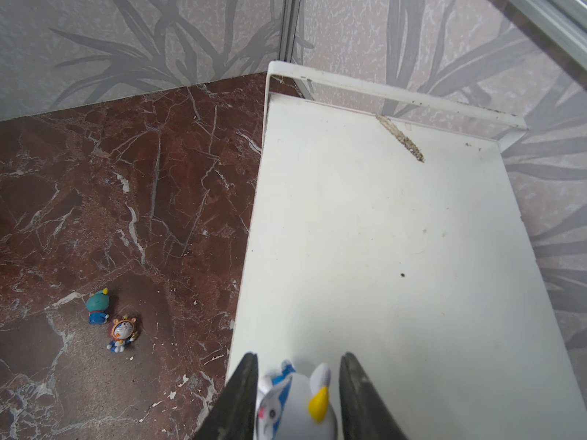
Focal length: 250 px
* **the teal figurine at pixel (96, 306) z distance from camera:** 0.388 meters
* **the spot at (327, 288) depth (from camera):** 0.138 meters
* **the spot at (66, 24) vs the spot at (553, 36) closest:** the spot at (553, 36)
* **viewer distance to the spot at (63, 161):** 0.497 meters
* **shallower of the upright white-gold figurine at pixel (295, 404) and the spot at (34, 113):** the upright white-gold figurine at pixel (295, 404)
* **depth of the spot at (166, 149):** 0.548 meters
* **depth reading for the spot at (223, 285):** 0.455 meters
